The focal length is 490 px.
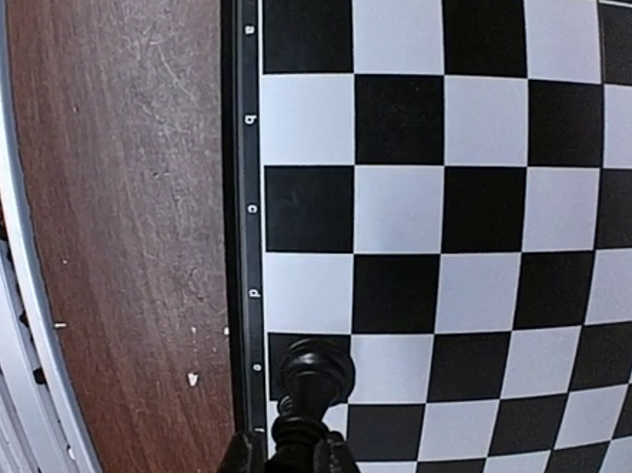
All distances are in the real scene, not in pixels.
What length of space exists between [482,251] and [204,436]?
0.497 feet

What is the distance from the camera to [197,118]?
7.09 inches

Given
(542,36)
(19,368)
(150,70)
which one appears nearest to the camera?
(542,36)

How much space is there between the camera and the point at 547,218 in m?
0.17

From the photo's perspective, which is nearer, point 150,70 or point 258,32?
point 258,32

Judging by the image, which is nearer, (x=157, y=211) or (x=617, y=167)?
(x=617, y=167)

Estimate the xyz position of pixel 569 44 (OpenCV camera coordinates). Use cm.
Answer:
(9.4, -6.8, 15.1)

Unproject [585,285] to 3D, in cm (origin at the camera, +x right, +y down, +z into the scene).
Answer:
(10.6, 2.1, 17.1)

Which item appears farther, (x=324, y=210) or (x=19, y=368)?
(x=19, y=368)

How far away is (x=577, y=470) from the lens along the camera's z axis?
193 mm

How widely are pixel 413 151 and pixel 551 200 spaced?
0.06 meters

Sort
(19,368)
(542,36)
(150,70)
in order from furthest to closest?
(19,368) > (150,70) > (542,36)

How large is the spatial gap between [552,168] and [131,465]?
0.24 meters

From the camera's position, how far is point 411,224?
0.17 meters

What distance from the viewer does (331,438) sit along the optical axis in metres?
0.09

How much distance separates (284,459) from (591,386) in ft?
0.53

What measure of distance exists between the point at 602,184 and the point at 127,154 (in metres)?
0.19

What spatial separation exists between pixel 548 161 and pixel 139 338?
184mm

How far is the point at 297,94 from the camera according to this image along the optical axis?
0.526ft

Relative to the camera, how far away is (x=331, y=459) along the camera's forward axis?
81 millimetres

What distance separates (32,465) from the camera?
23.2 centimetres

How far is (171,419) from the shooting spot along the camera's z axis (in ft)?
0.70

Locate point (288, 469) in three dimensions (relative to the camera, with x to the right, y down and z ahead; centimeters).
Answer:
(-0.4, 4.2, 8.0)
